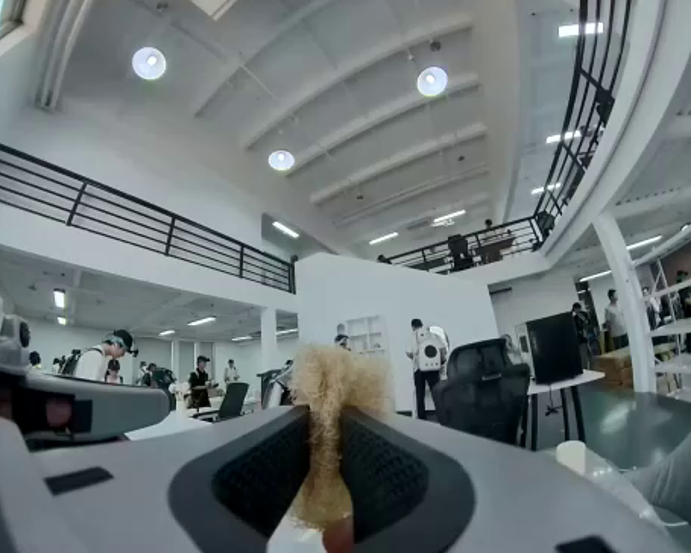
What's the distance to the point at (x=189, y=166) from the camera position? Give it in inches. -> roughly 145.3 in
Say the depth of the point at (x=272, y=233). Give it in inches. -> roughly 227.7 in
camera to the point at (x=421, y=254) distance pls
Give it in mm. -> roughly 5857 mm
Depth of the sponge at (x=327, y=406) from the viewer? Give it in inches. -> roughly 3.9 in
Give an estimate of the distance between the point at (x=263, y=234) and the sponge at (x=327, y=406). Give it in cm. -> roughly 588.2 cm
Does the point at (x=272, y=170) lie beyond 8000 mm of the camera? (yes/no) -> no
